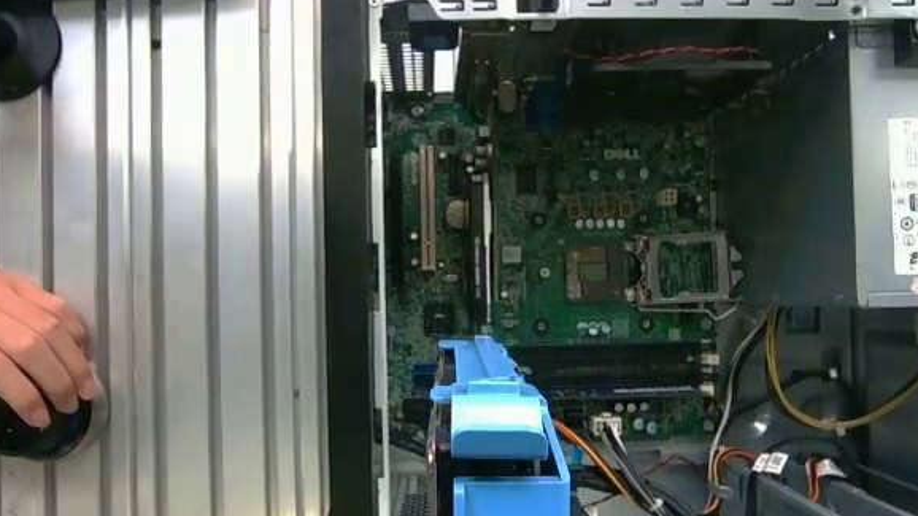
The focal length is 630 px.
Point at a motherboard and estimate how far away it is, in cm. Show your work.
Pixel: (553, 238)
Edge pixels: (555, 117), (561, 414)
Size in the image = √((561 - 555)² + (414 - 117)²) = 297 px
Actual size ≈ 20.7 cm
Depth = focal length · actual size / size in the image = 630 · 20.7 / 297 = 43.9 cm
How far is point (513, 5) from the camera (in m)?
0.291
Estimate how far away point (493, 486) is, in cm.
11.5
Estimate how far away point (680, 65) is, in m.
0.306
